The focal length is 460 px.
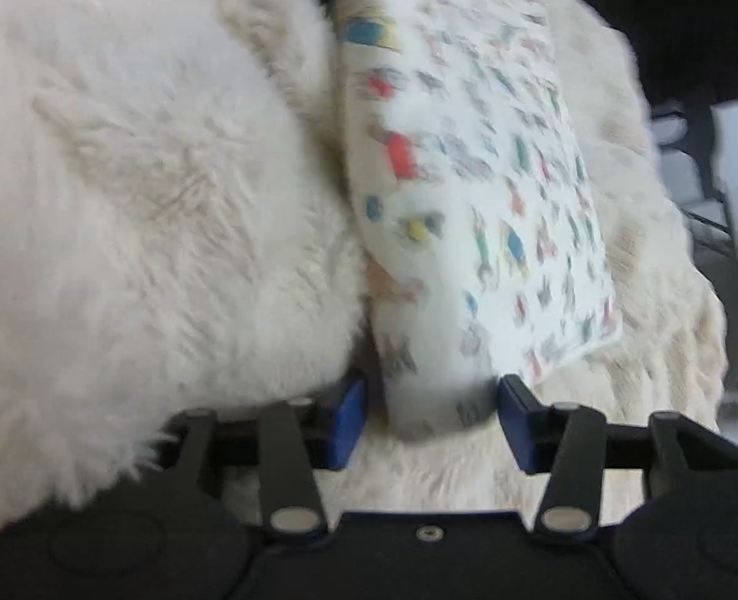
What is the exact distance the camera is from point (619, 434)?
81 mm

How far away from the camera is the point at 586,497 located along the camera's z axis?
6.0cm

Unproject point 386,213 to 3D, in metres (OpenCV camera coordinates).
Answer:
(0.005, -0.026, 0.137)

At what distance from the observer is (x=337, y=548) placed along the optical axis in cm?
5.6

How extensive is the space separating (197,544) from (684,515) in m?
0.07

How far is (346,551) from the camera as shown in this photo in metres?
0.06

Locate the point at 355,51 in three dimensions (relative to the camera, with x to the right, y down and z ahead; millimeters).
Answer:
(-7, -83, 140)

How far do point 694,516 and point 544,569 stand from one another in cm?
2.4

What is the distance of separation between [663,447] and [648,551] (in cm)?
3.1

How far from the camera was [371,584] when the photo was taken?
49 mm

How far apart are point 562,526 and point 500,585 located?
13mm

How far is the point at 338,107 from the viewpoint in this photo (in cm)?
14.5

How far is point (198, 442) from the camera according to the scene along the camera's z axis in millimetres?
83

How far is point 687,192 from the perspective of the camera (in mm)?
1644

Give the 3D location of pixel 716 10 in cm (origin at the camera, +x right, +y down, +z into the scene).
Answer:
(94.3, -81.6, 81.9)

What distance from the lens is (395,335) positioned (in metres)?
0.12
